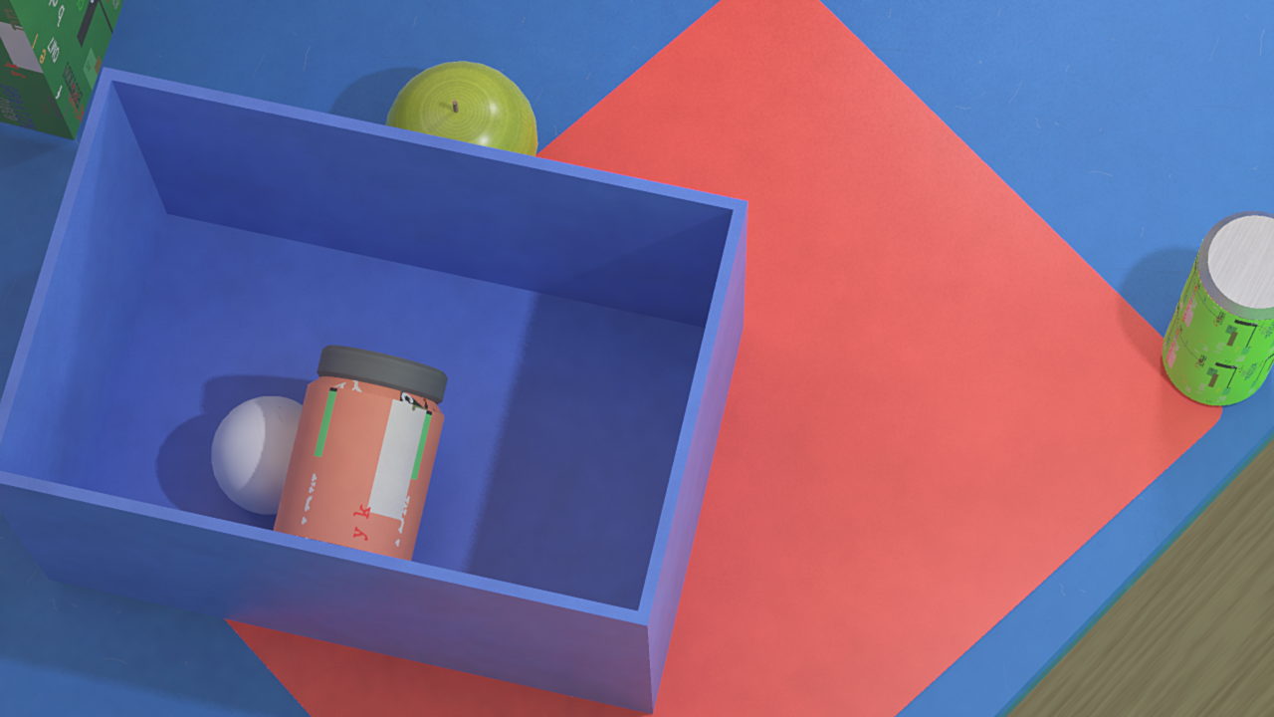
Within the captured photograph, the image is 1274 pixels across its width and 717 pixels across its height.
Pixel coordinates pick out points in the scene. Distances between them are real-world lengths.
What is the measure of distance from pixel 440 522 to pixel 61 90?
0.935 ft

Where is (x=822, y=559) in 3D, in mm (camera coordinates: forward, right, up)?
(1621, 90, -97)

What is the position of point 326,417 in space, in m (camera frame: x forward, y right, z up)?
(1.545, -0.143, -0.027)

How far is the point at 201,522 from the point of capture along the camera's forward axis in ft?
4.775

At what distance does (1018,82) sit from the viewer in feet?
5.580

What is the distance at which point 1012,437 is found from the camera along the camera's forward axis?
5.377 ft

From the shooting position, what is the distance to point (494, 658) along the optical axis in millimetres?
1564

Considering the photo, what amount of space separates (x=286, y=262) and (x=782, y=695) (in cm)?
32.9

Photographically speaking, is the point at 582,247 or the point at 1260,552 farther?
the point at 1260,552

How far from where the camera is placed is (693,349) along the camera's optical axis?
1.653m

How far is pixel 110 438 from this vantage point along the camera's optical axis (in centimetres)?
164.4

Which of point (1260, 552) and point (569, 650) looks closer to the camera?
point (569, 650)

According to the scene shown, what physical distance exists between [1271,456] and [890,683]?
0.893 m

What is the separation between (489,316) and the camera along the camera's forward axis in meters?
1.661

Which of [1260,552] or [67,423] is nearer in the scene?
[67,423]

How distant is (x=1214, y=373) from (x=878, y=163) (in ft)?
0.679

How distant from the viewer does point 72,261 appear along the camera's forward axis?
1.522 m

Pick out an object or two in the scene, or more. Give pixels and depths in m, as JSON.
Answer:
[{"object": "jar", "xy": [363, 452], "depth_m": 1.538}, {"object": "ball", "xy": [256, 451], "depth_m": 1.582}]
